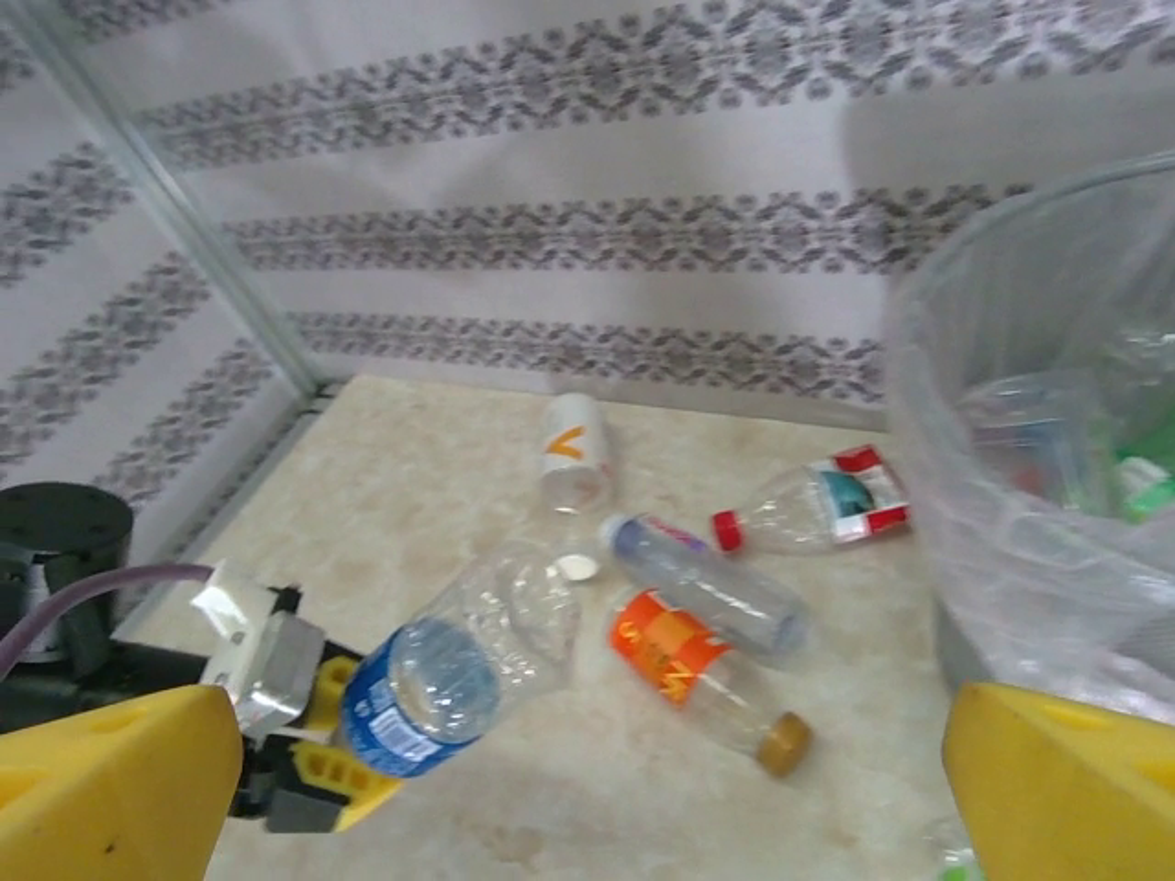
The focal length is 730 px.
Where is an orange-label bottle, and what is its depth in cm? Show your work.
Pixel: (658, 637)
Edge pixels: (623, 611), (698, 672)
Apparent size = √((698 − 623)² + (672 − 611)²) = 97 px
Real size ≈ 7.0 cm
Distance from the camera = focal length × real size / apparent size = 730 × 7.0 / 97 = 52.7 cm
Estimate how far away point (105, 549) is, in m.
0.304
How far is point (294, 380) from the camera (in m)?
1.004
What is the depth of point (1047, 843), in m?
0.075
